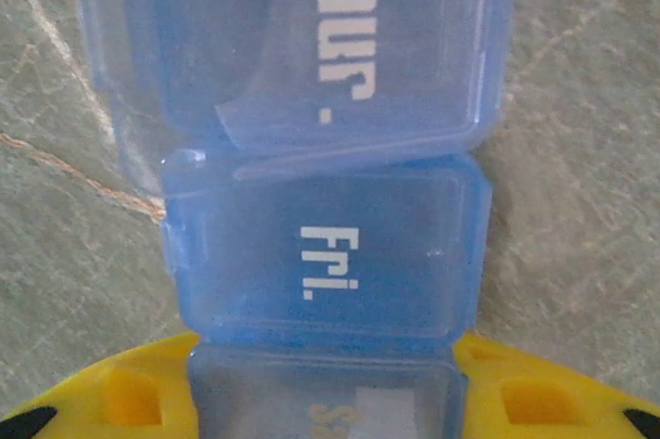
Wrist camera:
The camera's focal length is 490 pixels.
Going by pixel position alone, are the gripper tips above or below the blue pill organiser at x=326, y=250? The gripper tips appear below the blue pill organiser at x=326, y=250 in the image.
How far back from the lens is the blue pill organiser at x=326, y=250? Maybe 64 millimetres.
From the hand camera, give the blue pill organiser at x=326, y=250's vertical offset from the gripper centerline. 35 millimetres up.
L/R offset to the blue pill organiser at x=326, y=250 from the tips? About 2 millimetres to the left.
